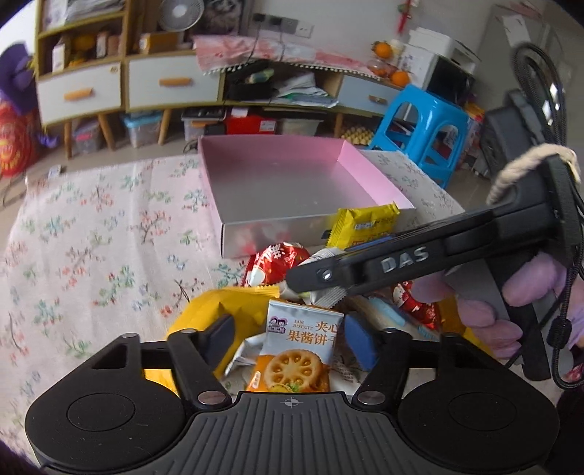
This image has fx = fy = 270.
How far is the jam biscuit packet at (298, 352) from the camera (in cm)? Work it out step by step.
True size ≈ 4.1 cm
Edge pixels: (263, 345), (332, 359)
Size in pixels = √((332 - 263)² + (359 - 345)²) = 70 px
Depth = focal length · true size / size in pixels = 270 · 4.1 / 70 = 15.8 cm
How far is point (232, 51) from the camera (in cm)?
80.6
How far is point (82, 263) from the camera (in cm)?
22.3
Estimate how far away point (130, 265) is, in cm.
23.8
